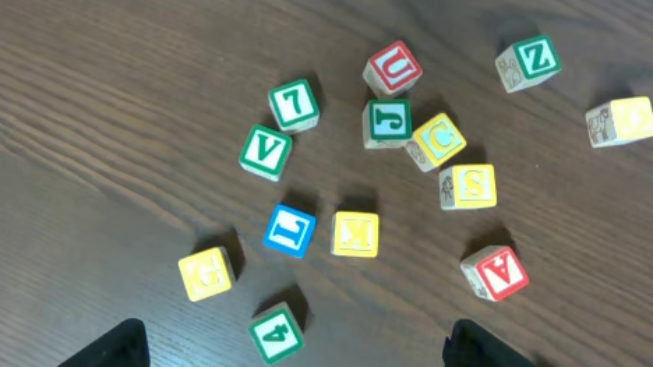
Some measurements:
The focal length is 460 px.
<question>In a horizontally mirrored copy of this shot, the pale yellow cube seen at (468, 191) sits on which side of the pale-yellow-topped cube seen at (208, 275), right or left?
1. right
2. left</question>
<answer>2</answer>
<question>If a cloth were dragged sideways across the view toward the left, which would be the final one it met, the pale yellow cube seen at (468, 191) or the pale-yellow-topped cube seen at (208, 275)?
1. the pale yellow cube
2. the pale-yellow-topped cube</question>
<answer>2</answer>
